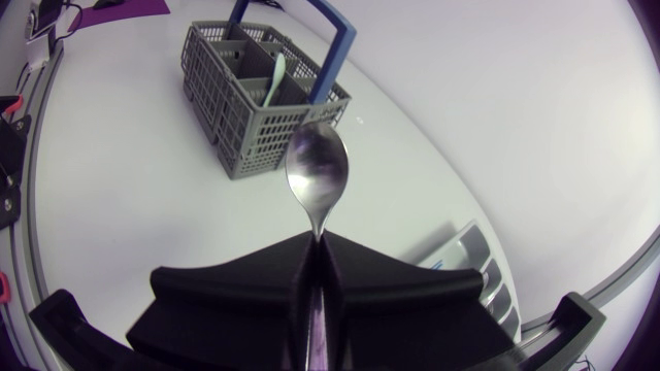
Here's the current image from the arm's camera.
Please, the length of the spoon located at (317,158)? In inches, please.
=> 2.0
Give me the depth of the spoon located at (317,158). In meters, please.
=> 0.100
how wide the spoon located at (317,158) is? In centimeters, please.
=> 2.4
